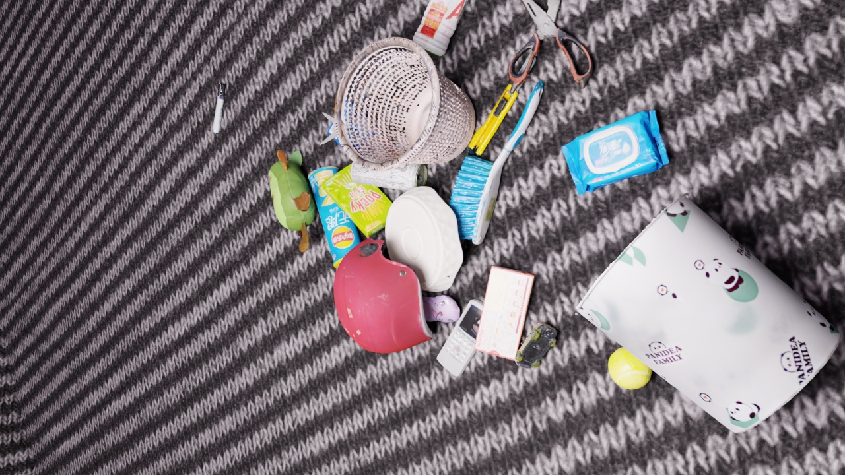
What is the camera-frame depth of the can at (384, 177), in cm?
120.2
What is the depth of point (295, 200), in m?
1.278
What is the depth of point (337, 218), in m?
1.256
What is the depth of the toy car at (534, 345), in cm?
104.6
